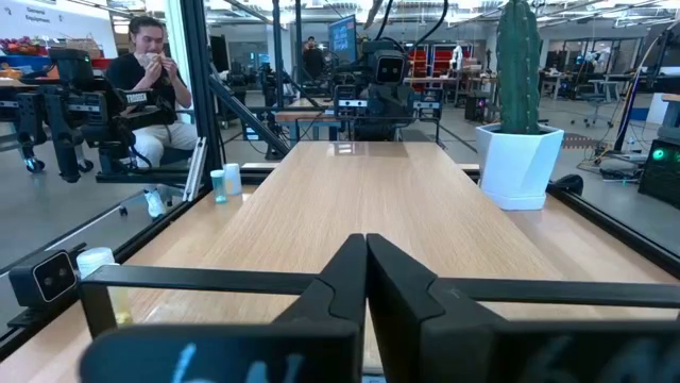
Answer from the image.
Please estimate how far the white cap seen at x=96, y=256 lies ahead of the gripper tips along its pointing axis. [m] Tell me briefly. 0.221 meters along the approach axis.
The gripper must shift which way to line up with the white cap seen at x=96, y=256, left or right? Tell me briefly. Left.
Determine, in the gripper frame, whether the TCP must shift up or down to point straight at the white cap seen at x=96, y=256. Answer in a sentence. The gripper should go down.
